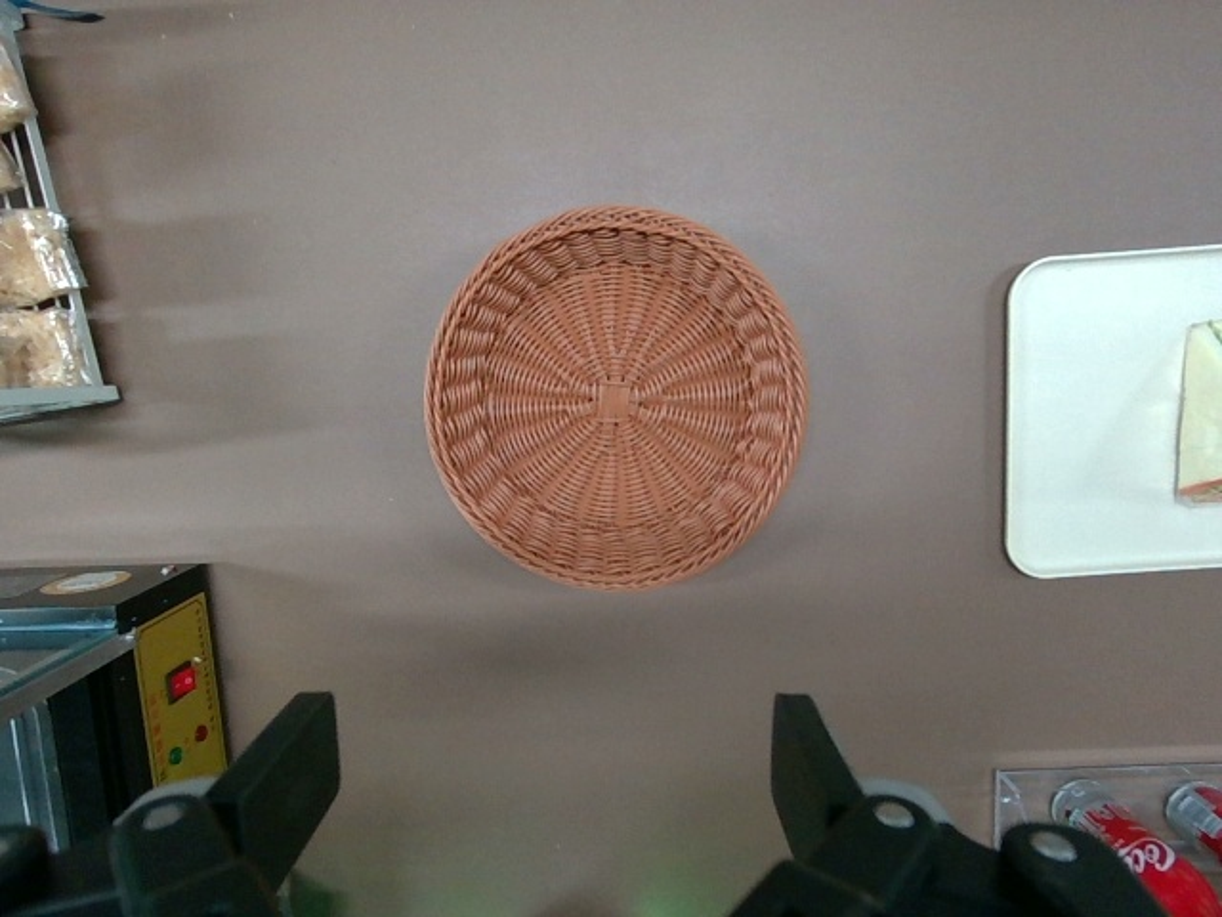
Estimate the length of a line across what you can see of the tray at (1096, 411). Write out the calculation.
Actual size ≈ 26.6 cm
Edge pixels: (1112, 253), (1112, 574)
Size in the image = 574 - 253 = 321 px
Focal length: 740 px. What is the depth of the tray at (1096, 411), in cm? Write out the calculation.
Distance from the camera = focal length · actual size / size in the image = 740 · 26.6 / 321 = 61.3 cm
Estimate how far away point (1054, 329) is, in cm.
59.9
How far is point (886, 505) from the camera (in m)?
0.627
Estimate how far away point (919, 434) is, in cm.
61.8
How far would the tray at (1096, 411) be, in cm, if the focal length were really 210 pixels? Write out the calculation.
Distance from the camera = focal length · actual size / size in the image = 210 · 26.6 / 321 = 17.4 cm
